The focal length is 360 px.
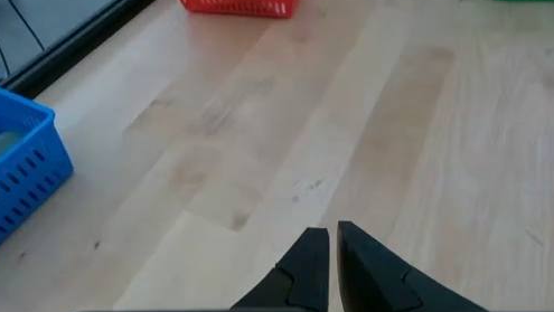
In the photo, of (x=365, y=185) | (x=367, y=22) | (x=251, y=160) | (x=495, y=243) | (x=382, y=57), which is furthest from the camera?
(x=367, y=22)

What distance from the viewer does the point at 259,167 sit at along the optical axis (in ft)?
0.91

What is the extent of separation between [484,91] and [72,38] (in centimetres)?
40.6

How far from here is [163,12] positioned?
0.43 m

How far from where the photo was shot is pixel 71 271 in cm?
24.1

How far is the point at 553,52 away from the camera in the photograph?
0.33 meters

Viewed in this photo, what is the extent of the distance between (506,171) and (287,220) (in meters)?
0.16

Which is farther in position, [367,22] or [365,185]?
[367,22]

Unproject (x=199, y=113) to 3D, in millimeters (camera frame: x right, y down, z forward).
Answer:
(-67, -37, 322)

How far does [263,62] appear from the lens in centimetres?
35.8

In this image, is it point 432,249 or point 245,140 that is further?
point 245,140

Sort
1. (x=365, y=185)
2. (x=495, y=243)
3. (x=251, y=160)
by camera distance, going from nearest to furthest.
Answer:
1. (x=495, y=243)
2. (x=365, y=185)
3. (x=251, y=160)

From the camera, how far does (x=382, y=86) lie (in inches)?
12.60

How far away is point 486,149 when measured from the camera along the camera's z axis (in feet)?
0.87

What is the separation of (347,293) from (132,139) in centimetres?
26.6

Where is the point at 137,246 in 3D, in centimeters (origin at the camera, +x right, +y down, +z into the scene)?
(-9.4, 6.2, 24.7)

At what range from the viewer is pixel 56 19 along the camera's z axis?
215.2 centimetres

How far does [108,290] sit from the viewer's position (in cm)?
23.0

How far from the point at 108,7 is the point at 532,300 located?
1.548ft

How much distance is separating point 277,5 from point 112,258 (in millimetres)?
292

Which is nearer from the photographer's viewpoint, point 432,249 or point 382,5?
point 432,249

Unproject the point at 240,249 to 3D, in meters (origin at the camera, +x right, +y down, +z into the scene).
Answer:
(-0.024, 0.062, 0.237)

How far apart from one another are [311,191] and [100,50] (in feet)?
0.95
